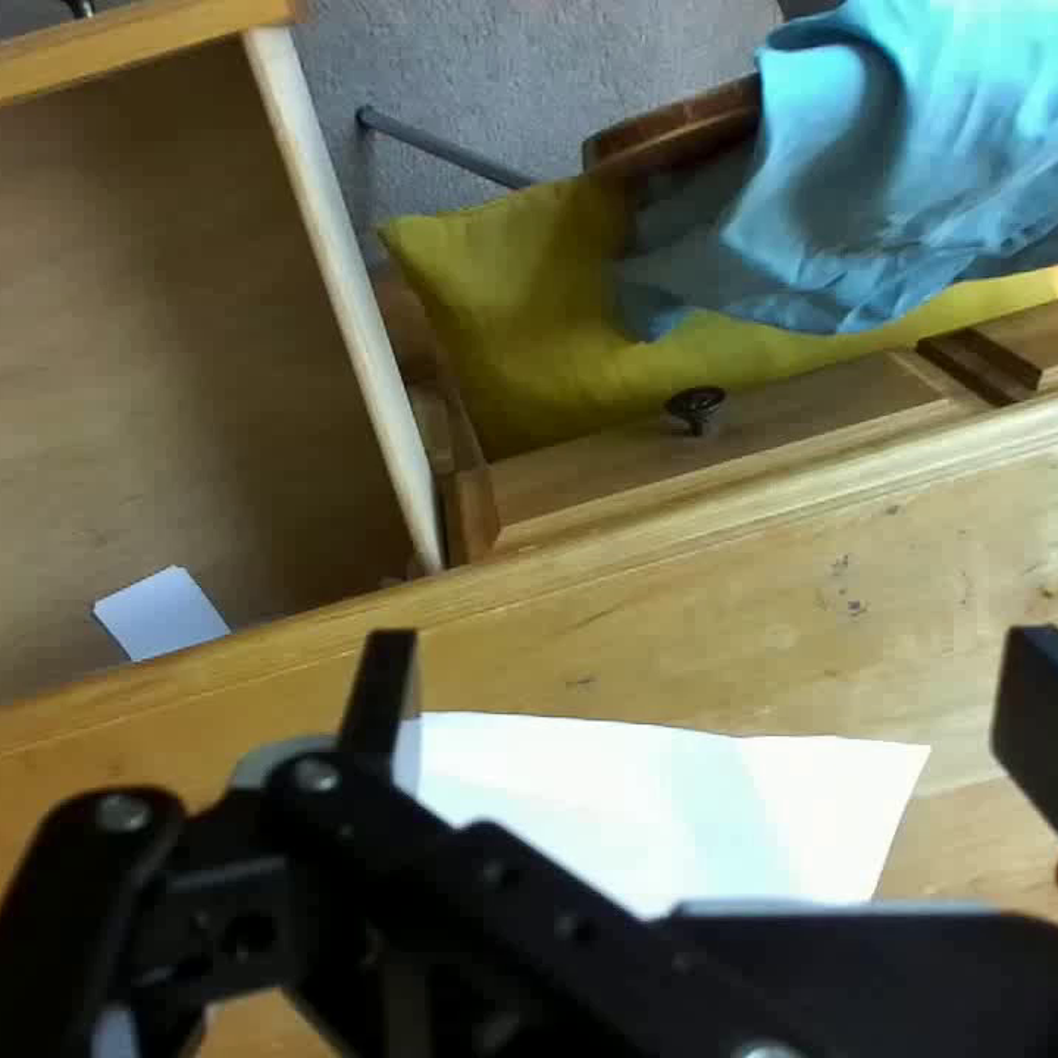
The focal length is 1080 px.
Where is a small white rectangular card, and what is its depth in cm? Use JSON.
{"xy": [163, 613], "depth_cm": 63.6}
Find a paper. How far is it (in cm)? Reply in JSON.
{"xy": [692, 801], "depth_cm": 53.5}
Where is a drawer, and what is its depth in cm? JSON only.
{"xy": [8, 354], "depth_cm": 56.2}
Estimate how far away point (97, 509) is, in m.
0.605
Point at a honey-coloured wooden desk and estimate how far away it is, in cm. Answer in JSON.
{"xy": [830, 656], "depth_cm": 51.0}
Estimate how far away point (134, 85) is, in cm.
50.8
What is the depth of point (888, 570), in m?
0.493
